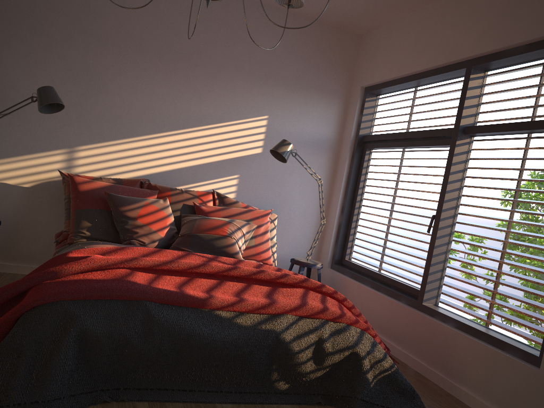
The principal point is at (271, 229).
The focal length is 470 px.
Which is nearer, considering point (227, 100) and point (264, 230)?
point (264, 230)

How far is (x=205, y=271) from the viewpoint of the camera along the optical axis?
2.73 m

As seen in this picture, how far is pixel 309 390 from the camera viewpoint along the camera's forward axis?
2671 millimetres

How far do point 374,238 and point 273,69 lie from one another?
197 cm

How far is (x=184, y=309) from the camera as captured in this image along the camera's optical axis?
8.12ft

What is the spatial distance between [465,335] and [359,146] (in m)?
2.41

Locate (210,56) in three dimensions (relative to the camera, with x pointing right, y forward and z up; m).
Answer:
(-0.59, 4.51, 1.66)

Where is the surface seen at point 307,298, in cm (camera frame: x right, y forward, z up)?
(22, 287, -42)

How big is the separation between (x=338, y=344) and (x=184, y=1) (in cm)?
345

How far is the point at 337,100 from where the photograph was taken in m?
5.03

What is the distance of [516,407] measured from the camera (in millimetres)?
2708

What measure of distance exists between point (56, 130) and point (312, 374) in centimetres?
311

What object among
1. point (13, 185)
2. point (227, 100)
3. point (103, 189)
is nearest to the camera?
point (103, 189)

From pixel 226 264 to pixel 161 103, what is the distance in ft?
6.82

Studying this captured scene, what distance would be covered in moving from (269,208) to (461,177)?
2.01 metres

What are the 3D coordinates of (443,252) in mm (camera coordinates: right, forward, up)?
(1325, 3639, -176)

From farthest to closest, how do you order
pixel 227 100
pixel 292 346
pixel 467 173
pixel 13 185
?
pixel 227 100 > pixel 13 185 > pixel 467 173 > pixel 292 346

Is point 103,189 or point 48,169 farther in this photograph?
point 48,169

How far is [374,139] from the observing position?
472cm

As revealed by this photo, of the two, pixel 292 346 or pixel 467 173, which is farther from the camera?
pixel 467 173

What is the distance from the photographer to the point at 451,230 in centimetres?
363

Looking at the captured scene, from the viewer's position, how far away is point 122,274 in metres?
2.51

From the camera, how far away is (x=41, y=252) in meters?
4.25
